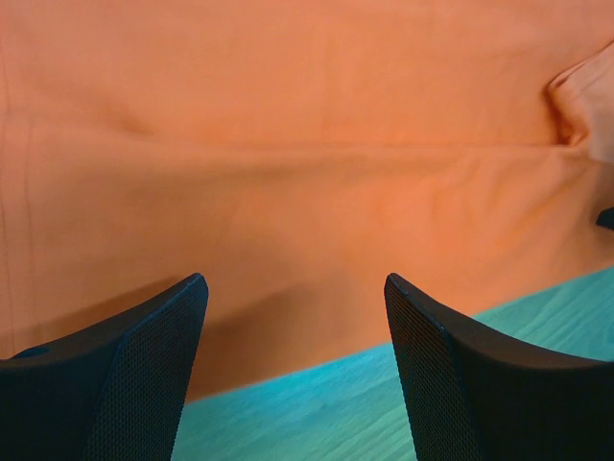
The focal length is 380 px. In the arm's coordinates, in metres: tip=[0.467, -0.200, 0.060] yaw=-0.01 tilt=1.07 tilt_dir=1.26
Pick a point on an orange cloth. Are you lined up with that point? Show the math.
Orange cloth: pixel (295, 151)
Where the gripper would land if lowered straight down: (261, 282)
Error right in the image ≈ 0.016 m
Error up in the image ≈ 0.066 m
Image right, in the arm's axes = (cos(yaw), sin(yaw)) = (cos(-0.01), sin(-0.01)) = (1.000, -0.010)
Image up, in the arm's axes = (-sin(yaw), cos(yaw)) = (0.010, 1.000)
Move = error right × image right + error up × image up = 0.016 × (1.000, -0.010) + 0.066 × (0.010, 1.000) = (0.017, 0.066) m
Goal = tip + move = (0.467, -0.200) + (0.017, 0.066) = (0.484, -0.134) m
Distance to move = √(0.017² + 0.066²) = 0.068 m
Lined up (within 0.02 m)? 0.068 ≥ 0.02, so no
